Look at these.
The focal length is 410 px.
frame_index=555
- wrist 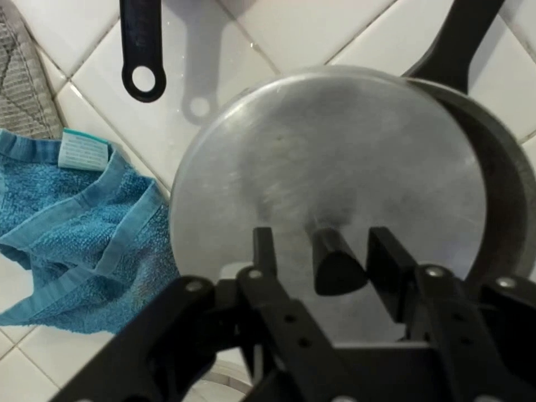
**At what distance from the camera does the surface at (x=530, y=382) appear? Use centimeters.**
11.4

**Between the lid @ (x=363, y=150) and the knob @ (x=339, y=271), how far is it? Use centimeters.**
5.5

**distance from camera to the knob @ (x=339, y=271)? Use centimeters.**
17.2

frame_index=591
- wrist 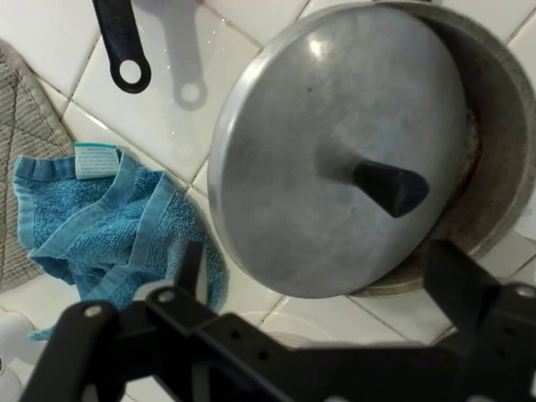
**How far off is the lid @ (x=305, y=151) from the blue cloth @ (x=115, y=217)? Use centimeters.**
16.7

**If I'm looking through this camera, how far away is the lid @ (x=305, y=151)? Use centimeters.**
19.6

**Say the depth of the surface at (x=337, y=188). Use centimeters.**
20.8

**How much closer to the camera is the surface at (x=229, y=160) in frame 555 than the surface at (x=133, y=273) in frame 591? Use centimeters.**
12.6

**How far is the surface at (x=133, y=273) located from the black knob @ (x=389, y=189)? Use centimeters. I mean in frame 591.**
21.5

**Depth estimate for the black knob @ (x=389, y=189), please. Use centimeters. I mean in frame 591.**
17.9

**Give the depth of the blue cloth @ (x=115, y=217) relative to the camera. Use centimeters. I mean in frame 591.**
29.5

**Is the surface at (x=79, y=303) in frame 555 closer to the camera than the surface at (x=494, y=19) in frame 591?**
no

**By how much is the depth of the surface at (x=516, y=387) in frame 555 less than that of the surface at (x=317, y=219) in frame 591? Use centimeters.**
13.7

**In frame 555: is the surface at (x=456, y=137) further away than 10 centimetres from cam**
yes

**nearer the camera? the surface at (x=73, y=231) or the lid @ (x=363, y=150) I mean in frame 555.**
lid @ (x=363, y=150)

